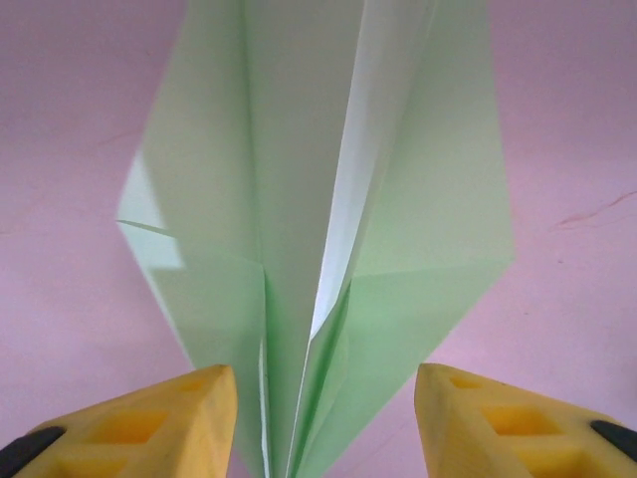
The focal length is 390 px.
**Question:** distance from camera to the narrow pointed paper plane at pixel (299, 199)? Give it in millimetres. Roughly is fine. Tell me briefly.
**Answer:** The distance from the camera to the narrow pointed paper plane at pixel (299, 199) is 135mm.

**Question:** Checking: how far is the point at (134, 405) from my camera right now? Give it in millimetres. Roughly is fine. Tell me briefly.
**Answer:** The range from the camera to the point at (134, 405) is 72mm.

**Question:** Tell me how far into the scene the point at (429, 143) sits, measured from the camera. Give it in millimetres. Roughly is fine. Tell me briefly.
**Answer:** The z-distance from the camera to the point at (429, 143) is 141mm.

**Question:** Quick one: the point at (605, 320) nearer the lens than the point at (276, 363)? Return a boolean.
**Answer:** false

**Question:** What depth does the camera see the point at (57, 222) at? Give it in millimetres. Roughly is fine. Tell me briefly.
**Answer:** The distance between the lens and the point at (57, 222) is 132mm.

**Question:** If I drew a straight line from the narrow pointed paper plane at pixel (299, 199) to the point at (429, 143), how long would it be? Give it in millimetres. Roughly is fine. Tell me briefly.
**Answer:** Straight-line distance, the narrow pointed paper plane at pixel (299, 199) to the point at (429, 143): 52mm.

**Question:** i need the depth for the point at (303, 387)
Give it in millimetres. Roughly is fine. Tell me briefly.
**Answer:** In this image, the depth of the point at (303, 387) is roughly 130mm.

